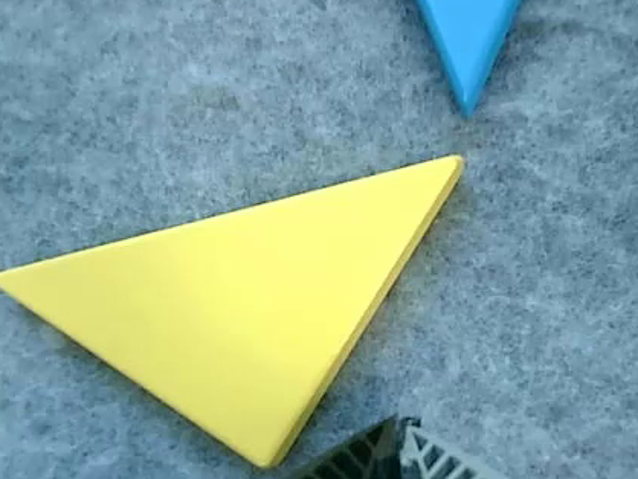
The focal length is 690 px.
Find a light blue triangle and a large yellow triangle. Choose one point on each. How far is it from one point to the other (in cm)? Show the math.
Light blue triangle: at (470, 5), depth ~ 12.4 cm
Large yellow triangle: at (235, 311), depth ~ 12.5 cm
Gap across the image ~ 6.9 cm
Depth gap = 12.5 - 12.4 = 0.1 cm
Straight-line distance = sqrt(gap across the image**2 + depth gap**2) = sqrt(6.9**2 + 0.1**2) = 6.9 cm
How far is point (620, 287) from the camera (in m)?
0.126
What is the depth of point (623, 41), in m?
0.129
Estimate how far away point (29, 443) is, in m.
0.136
